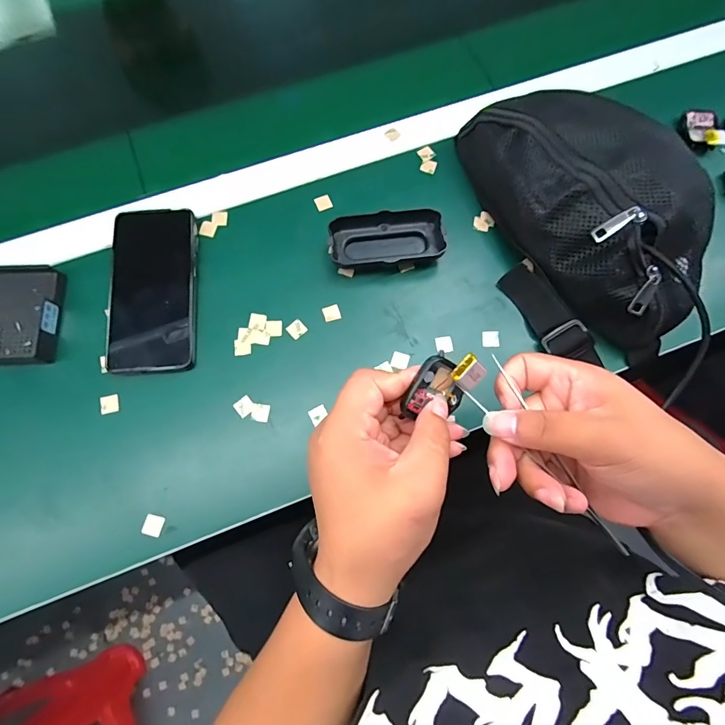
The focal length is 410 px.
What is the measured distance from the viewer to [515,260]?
40.5cm

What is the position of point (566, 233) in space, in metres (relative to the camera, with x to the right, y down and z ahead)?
(0.179, -0.114, 0.356)

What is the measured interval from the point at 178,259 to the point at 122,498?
222 mm

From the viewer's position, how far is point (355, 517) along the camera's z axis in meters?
0.22

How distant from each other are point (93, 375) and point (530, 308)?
415 mm

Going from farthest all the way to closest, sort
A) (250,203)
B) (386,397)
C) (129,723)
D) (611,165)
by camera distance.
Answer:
1. (129,723)
2. (250,203)
3. (611,165)
4. (386,397)

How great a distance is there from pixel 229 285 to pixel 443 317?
0.21 meters

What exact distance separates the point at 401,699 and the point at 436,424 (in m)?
0.15

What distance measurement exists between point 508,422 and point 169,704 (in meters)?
1.12

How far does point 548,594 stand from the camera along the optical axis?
27.3 cm

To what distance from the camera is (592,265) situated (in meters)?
0.35

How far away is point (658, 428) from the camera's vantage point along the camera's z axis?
0.733 ft

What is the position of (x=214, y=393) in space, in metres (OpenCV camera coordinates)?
(-0.136, 0.028, 0.373)

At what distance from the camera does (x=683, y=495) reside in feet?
0.71

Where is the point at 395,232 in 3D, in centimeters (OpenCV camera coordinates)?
(3.3, -13.0, 40.6)

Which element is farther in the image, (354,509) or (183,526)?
(183,526)

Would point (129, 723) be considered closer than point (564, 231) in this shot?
No

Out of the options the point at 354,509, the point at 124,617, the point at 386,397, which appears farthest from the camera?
the point at 124,617

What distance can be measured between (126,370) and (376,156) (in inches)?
13.22

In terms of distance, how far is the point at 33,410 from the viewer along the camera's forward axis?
1.198 feet

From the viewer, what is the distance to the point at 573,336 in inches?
14.67

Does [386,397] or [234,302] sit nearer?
[386,397]

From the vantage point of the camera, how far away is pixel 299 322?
39.3cm
